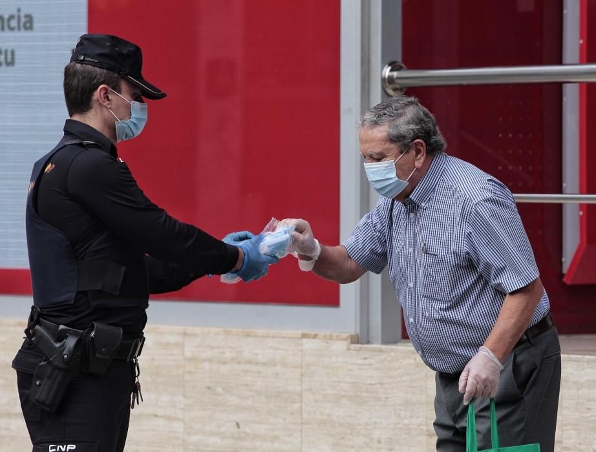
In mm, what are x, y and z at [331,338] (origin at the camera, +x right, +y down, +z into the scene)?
(171, 569, 11133)

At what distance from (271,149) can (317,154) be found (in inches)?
13.0

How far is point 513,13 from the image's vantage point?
43.5ft

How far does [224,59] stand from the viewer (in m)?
11.9

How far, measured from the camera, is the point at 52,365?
22.9ft

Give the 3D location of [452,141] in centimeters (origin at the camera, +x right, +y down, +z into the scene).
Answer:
(87, -48, 1245)

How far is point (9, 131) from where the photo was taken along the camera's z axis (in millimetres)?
12953

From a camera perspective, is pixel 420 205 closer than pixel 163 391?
Yes

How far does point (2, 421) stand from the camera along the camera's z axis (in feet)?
41.0

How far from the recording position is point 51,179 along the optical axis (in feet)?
23.1

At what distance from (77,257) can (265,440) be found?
175 inches

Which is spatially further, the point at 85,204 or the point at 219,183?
the point at 219,183

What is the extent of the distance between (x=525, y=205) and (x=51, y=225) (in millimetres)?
6568

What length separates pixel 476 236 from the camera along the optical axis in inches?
280

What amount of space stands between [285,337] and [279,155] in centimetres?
100

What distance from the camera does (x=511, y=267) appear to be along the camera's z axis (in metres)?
7.02

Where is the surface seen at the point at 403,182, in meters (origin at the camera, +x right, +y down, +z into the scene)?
(0.36, -0.15, 7.45)

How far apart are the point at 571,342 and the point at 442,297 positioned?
4.73 meters

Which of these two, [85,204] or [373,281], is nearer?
[85,204]

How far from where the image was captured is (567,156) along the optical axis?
13.2 metres

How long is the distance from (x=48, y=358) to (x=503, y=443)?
1.56 metres
